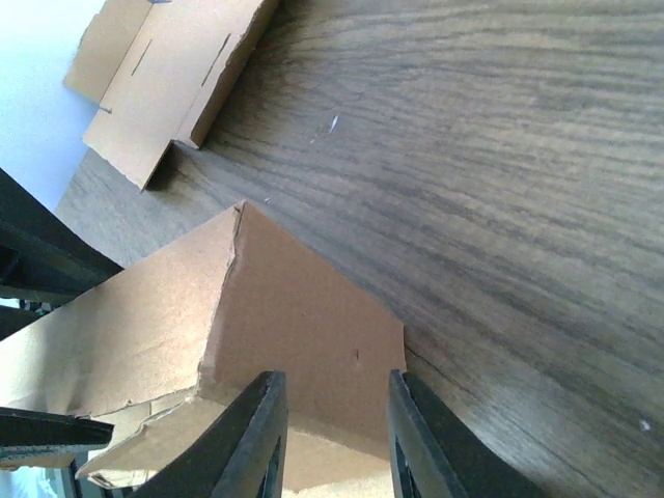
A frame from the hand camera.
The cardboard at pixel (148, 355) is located 6 cm from the end effector's fingertips.
